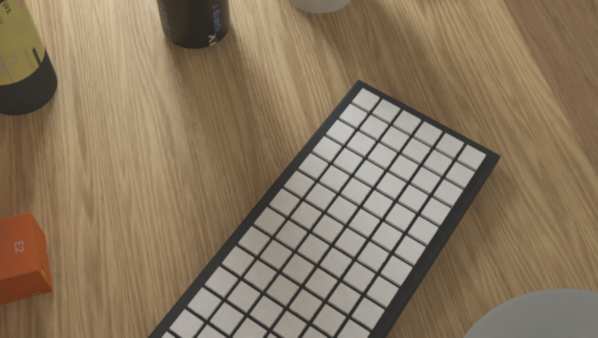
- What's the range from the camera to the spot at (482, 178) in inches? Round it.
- Approx. 22 inches
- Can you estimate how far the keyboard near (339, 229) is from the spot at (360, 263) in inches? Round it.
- Approx. 1 inch
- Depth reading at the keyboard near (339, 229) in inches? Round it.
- Approx. 21 inches
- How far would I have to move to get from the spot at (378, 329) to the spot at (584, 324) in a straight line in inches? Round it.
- Approx. 6 inches
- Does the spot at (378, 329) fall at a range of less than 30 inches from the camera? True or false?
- True
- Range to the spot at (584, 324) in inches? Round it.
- Approx. 20 inches
